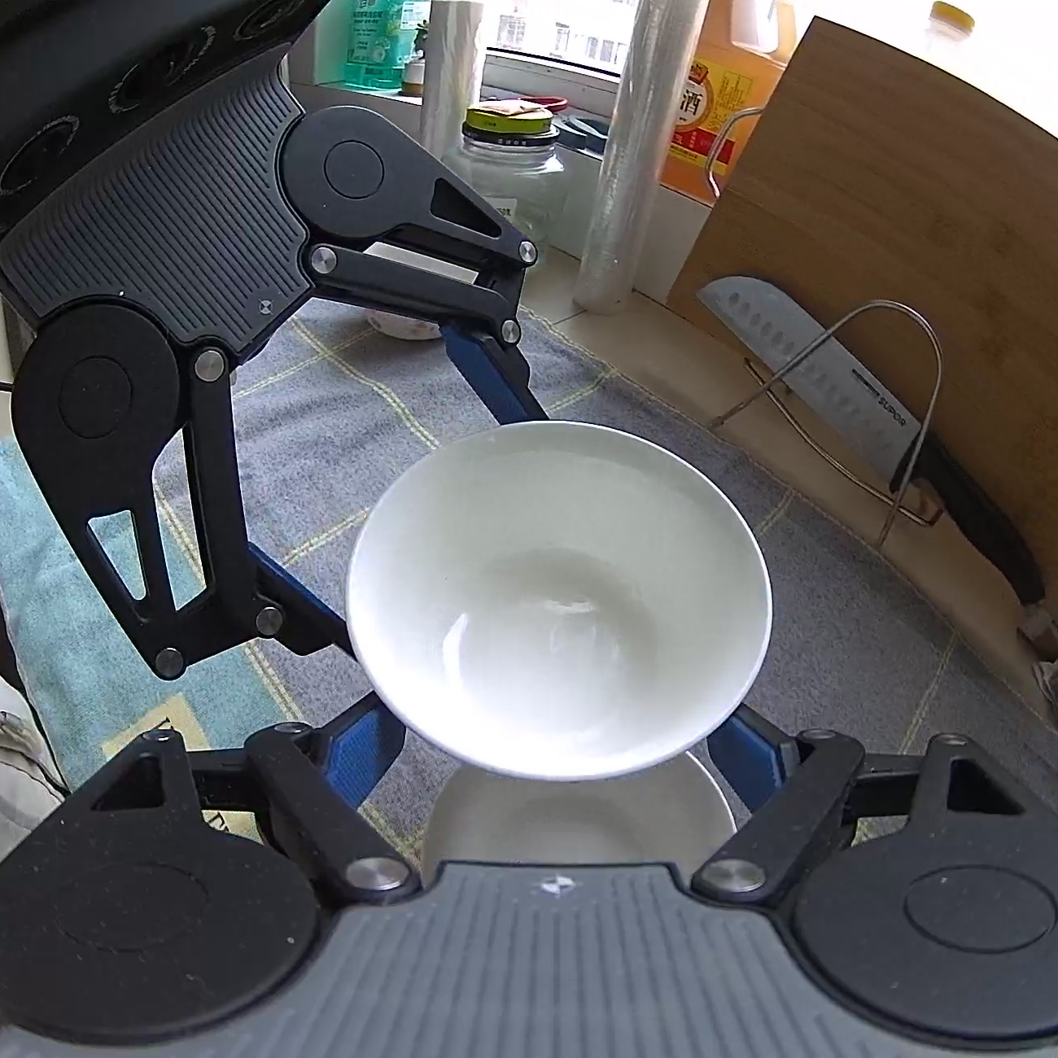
Seen from the camera, which is farther off, the plain white bowl at (561, 601) or the bamboo cutting board?
As for the plain white bowl at (561, 601) and the bamboo cutting board, the farther away is the bamboo cutting board.
What's the depth to the knife? Measure in centimetres.
The camera is separated from the knife by 35.2 cm.
Could you tell me the width of the plain white bowl at (561, 601)? Measure in centimetres.
The plain white bowl at (561, 601) has a width of 10.0 cm.
